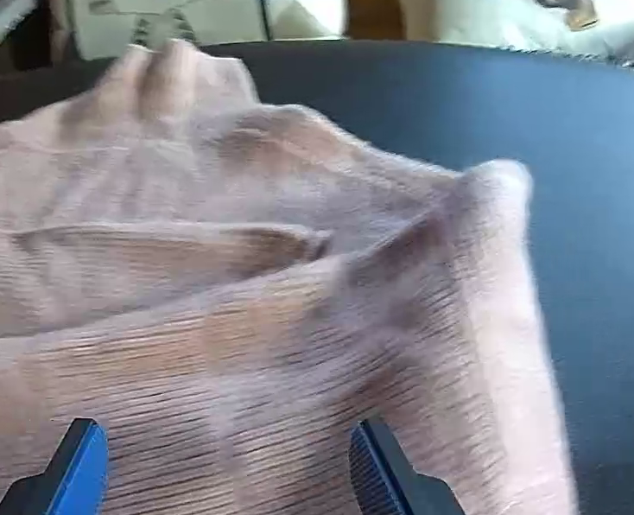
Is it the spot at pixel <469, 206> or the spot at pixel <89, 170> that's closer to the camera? the spot at pixel <469, 206>
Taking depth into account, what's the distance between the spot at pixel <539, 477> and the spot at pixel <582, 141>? ~9.2 inches
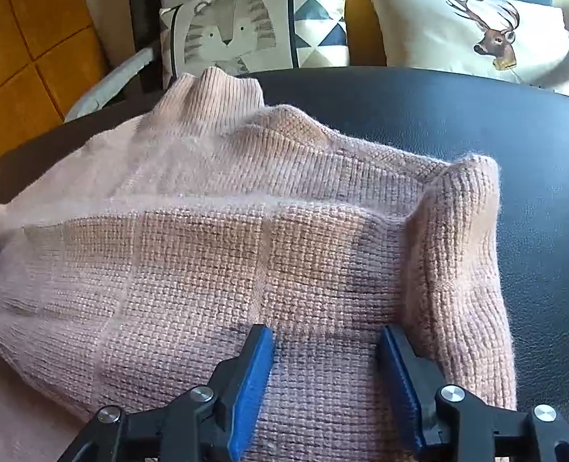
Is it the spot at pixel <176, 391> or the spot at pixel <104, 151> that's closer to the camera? the spot at pixel <176, 391>
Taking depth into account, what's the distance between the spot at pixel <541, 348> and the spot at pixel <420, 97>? ~9.2 inches
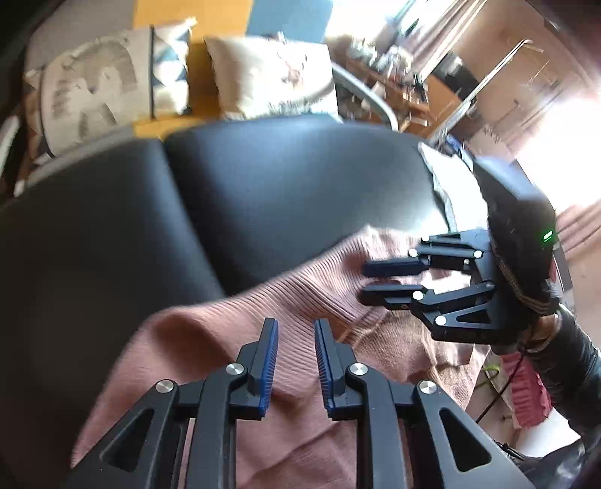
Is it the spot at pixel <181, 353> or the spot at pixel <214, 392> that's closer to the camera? the spot at pixel <214, 392>
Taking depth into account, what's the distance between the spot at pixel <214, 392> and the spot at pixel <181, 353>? ~3.4 inches
